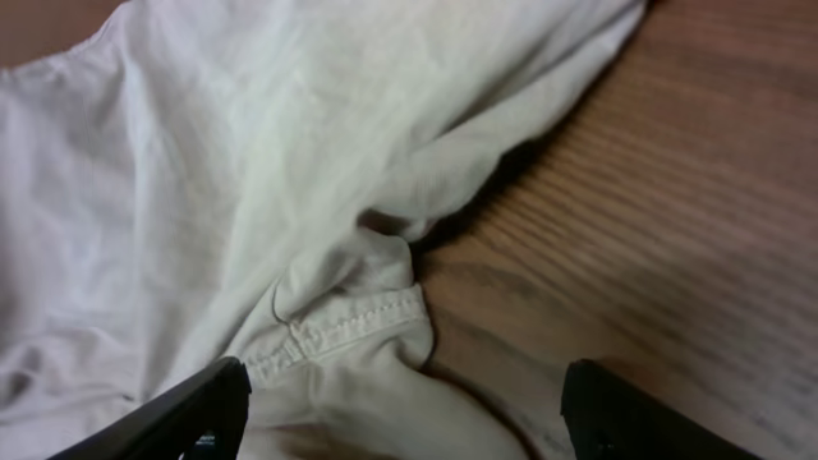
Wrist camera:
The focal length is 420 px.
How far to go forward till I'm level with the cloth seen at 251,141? About 14 centimeters, forward only.
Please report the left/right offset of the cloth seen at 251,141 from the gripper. Close to 8 centimeters left.
